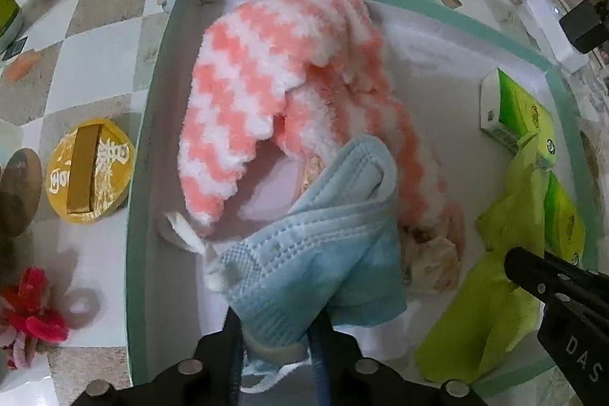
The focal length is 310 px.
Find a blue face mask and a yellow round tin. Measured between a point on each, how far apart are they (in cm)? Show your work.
Blue face mask: pixel (325, 252), depth ~ 9.6 cm
Yellow round tin: pixel (89, 170), depth ~ 12.1 cm
Difference across the image ~ 10.8 cm
Depth difference = 12.1 - 9.6 = 2.5 cm
Total distance = sqrt(difference across the image**2 + depth difference**2) = sqrt(10.8**2 + 2.5**2) = 11.1 cm
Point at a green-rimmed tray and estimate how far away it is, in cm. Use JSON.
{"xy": [141, 168], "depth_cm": 11.6}
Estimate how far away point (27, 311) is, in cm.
10.8
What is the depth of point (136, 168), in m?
0.111
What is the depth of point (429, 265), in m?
0.124
